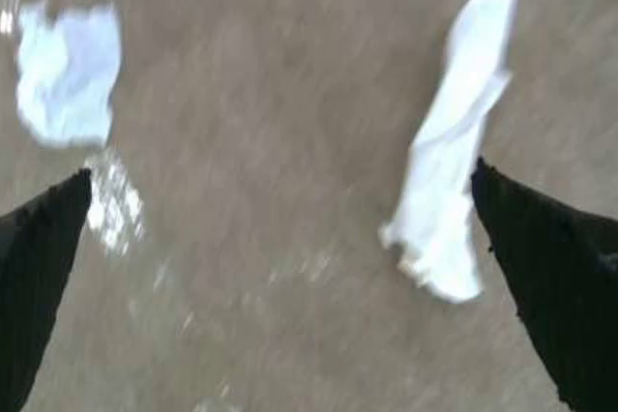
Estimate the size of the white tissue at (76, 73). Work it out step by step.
True size ≈ 8.4 cm
Edges: (20, 73), (117, 74)
Size in the image = sqrt((117 - 20)^2 + (74 - 73)^2) = 97 px
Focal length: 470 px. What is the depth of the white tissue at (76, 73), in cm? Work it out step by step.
Depth = focal length * true size / size in the image = 470 * 8.4 / 97 = 40.7 cm
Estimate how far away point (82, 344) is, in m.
0.358
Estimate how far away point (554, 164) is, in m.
0.459
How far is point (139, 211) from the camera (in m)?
0.391
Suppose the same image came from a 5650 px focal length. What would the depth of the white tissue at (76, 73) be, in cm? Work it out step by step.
Depth = focal length * true size / size in the image = 5650 * 8.4 / 97 = 489.3 cm
